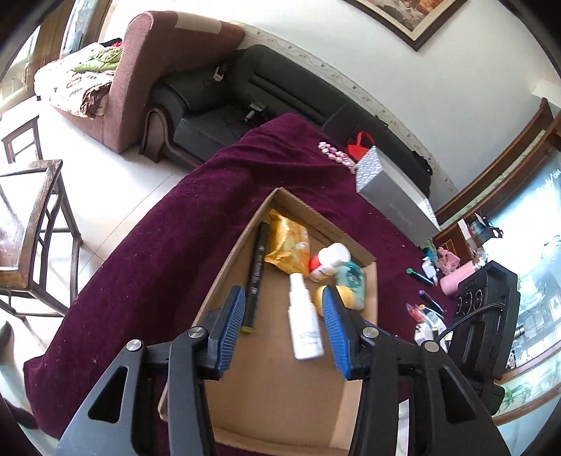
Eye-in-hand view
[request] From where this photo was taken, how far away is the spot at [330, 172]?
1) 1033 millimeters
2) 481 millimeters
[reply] 2)
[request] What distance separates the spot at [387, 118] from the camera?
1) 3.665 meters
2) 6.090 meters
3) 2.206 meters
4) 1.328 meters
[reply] 4)
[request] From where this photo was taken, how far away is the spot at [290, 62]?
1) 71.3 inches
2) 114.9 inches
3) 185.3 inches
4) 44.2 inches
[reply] 4)
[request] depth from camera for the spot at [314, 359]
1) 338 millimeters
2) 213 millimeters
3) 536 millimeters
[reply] 2)
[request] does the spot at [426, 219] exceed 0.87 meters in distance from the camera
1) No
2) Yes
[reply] 1)
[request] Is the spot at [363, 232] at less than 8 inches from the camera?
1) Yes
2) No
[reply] 2)
